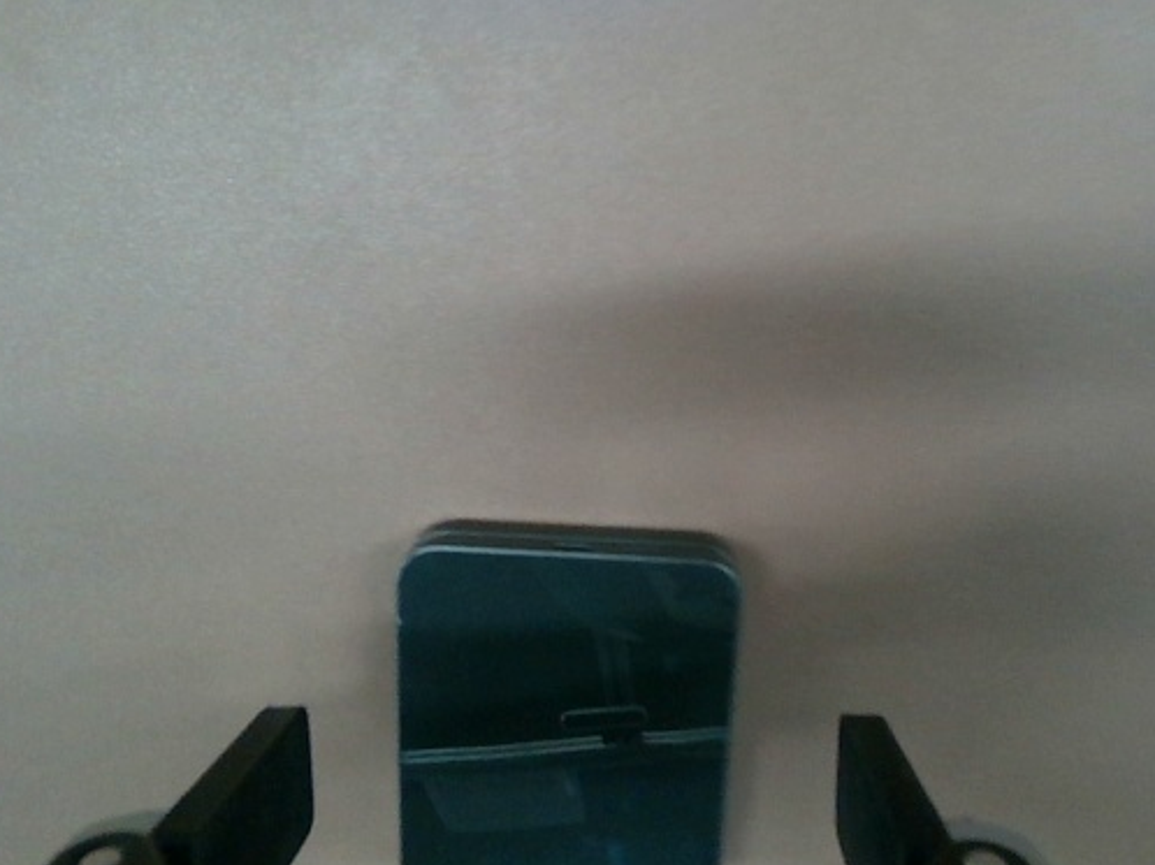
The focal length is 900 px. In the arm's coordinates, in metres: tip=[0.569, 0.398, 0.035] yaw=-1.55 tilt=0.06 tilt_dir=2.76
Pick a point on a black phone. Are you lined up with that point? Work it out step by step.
Black phone: pixel (567, 743)
Going straight down, the gripper lands at: (590, 681)
Gap right in the image ≈ -0.005 m
Gap up in the image ≈ -0.014 m
Image right, in the arm's axes = (cos(yaw), sin(yaw)) = (cos(-1.55), sin(-1.55)) = (0.021, -1.000)
Image up, in the arm's axes = (-sin(yaw), cos(yaw)) = (1.000, 0.021)
Move = gap right × image right + gap up × image up = -0.005 × (0.021, -1.000) + (-0.014) × (1.000, 0.021) = (-0.014, 0.005) m
Target = tip + move = (0.569, 0.398) + (-0.014, 0.005) = (0.555, 0.403) m
Length of the move = √((-0.014)² + 0.005²) = 0.015 m
Lined up (within 0.02 m)? 0.015 < 0.02, so yes
